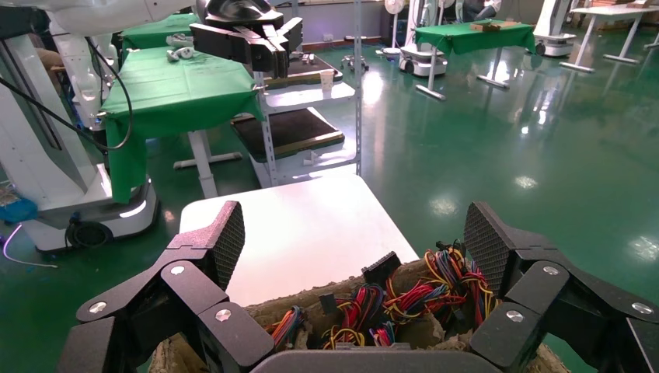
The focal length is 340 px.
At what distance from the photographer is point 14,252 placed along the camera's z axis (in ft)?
5.39

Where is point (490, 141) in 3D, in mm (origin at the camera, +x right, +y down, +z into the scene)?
(1112, -338, 2362)

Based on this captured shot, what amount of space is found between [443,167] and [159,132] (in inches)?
62.29

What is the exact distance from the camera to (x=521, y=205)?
176.8 cm

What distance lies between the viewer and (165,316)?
0.10m

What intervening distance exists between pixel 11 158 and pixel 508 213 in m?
2.24

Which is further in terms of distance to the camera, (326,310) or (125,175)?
(125,175)

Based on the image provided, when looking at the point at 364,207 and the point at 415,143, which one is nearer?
the point at 364,207

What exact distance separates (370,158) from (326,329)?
1.83 meters

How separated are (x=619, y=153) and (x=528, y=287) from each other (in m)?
2.82

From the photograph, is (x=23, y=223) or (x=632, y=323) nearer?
(x=632, y=323)

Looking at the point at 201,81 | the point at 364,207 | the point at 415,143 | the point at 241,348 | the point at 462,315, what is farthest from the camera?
the point at 415,143

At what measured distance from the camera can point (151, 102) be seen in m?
1.15

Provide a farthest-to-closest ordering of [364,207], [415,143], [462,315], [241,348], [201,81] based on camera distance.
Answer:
[415,143] > [201,81] > [364,207] > [462,315] > [241,348]

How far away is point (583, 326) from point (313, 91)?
5.054 ft

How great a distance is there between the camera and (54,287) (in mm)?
1461

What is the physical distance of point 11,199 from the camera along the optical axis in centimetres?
146.2

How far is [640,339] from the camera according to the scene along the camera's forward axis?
0.249 ft

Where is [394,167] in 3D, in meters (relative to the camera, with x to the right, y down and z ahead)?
(0.386, -0.140, 2.094)

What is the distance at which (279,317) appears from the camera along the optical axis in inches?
15.69

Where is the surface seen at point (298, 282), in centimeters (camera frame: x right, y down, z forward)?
(-7.0, 19.2, 70.5)

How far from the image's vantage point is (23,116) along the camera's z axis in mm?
1295

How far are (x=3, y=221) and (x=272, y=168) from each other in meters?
1.57
